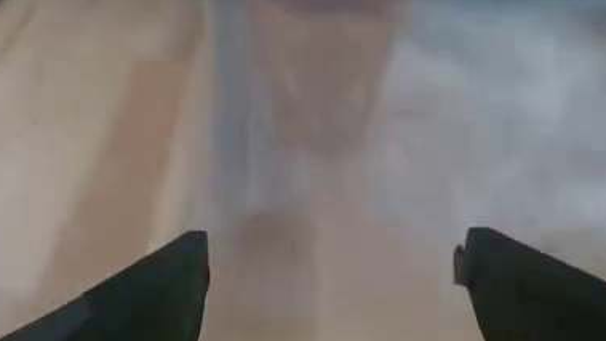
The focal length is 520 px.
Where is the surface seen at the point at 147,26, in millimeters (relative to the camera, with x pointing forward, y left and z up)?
(419, 128, 118)

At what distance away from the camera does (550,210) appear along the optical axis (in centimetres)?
32.4

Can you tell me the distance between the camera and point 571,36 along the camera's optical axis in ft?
1.571

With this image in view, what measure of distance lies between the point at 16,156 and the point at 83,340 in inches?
11.21

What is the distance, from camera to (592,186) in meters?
0.343

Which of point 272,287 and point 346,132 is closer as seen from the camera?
point 272,287

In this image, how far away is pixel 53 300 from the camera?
244 millimetres

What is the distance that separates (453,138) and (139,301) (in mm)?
321

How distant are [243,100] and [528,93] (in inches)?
8.77

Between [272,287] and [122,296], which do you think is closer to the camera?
[122,296]

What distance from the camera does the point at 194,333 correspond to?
9.7 centimetres

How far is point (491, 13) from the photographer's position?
48.7cm

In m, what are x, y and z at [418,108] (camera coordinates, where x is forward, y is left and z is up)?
(0.383, -0.084, 0.046)

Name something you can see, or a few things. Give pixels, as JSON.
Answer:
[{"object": "wrapped mug", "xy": [309, 29]}]

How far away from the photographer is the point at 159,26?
1.381ft

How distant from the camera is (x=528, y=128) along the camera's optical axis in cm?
37.9

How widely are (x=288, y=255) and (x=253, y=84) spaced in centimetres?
15.2

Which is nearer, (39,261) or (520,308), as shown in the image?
(520,308)
